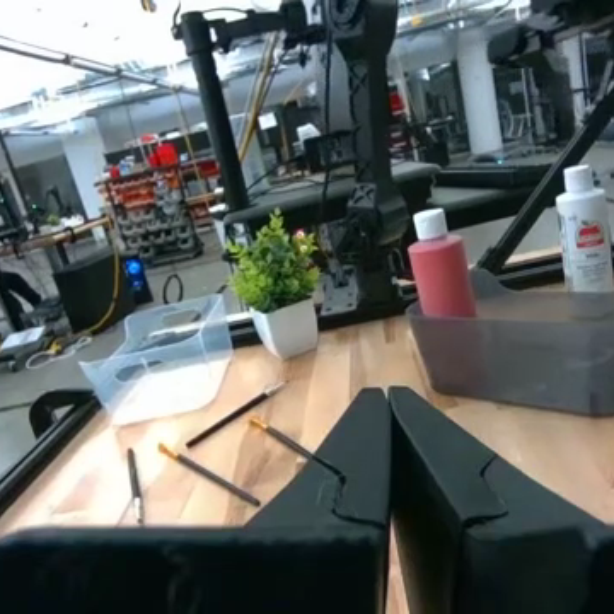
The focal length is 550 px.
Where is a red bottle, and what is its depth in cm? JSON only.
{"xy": [439, 256], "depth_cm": 50.1}
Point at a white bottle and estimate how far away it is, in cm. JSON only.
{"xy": [582, 203], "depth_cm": 52.7}
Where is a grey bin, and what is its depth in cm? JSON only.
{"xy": [556, 348], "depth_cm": 43.7}
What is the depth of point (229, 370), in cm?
70.6
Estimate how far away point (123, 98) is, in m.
4.651
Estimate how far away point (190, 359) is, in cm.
65.4
